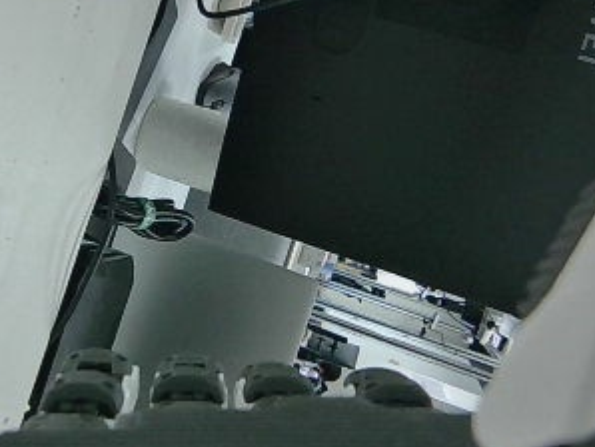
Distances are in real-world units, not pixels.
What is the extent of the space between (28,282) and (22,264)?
0.067ft

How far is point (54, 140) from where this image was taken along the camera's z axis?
480 mm

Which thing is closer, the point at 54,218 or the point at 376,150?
the point at 54,218

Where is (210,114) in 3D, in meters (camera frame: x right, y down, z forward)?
(-0.088, -0.110, 0.928)

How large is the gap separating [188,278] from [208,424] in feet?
2.740

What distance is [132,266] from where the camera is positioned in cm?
86.8

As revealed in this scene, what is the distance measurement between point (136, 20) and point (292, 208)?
30.6cm

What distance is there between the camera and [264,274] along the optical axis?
901mm

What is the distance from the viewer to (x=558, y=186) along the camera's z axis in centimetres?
76.5

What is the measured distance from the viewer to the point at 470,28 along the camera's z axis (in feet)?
2.456

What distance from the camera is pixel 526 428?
0.082 meters

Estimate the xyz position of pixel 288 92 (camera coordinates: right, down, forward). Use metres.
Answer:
(-0.008, -0.112, 0.792)

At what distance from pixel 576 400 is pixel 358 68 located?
70.8 cm

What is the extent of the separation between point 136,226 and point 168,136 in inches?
8.89

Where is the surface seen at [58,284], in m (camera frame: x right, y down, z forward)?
(-0.148, 0.038, 0.569)

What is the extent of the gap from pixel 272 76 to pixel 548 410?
0.727 m

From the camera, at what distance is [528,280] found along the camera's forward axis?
2.585 feet

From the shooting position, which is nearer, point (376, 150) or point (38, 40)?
point (38, 40)

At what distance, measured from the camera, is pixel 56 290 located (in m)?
0.572

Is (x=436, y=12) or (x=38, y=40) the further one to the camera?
(x=436, y=12)

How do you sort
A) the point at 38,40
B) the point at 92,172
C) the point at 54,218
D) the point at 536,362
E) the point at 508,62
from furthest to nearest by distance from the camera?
the point at 508,62, the point at 92,172, the point at 54,218, the point at 38,40, the point at 536,362

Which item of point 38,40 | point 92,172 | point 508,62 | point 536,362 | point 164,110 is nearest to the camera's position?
point 536,362

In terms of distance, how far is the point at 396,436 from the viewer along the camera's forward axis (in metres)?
0.101
